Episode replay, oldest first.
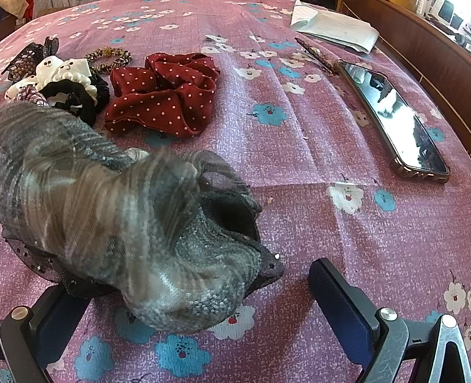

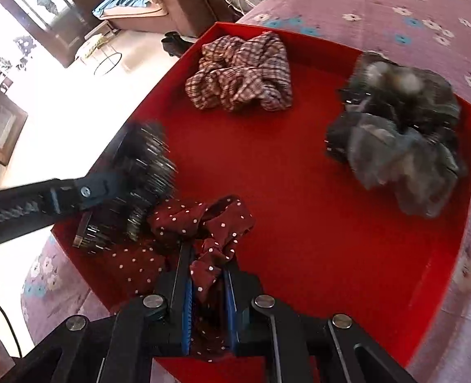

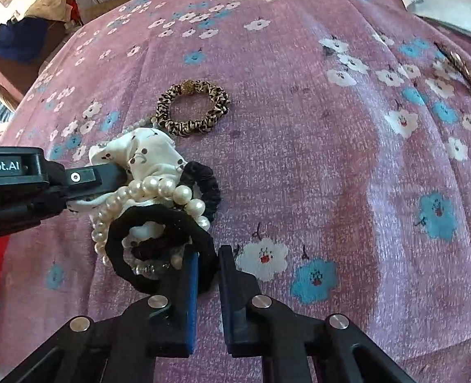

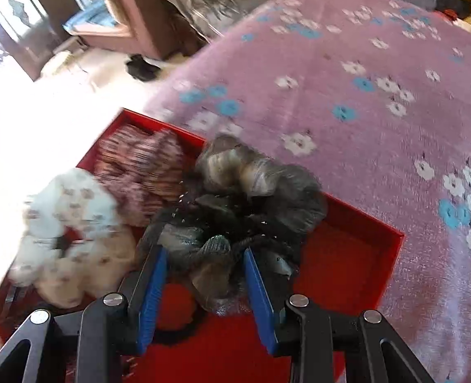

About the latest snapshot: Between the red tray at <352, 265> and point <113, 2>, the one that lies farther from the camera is point <113, 2>.
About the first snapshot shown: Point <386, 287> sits 0.114 m from the camera.
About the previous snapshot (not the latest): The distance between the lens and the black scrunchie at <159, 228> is 0.121 m.
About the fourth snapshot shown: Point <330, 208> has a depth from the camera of 0.147 m.
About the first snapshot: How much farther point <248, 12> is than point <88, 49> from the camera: 0.106 m.
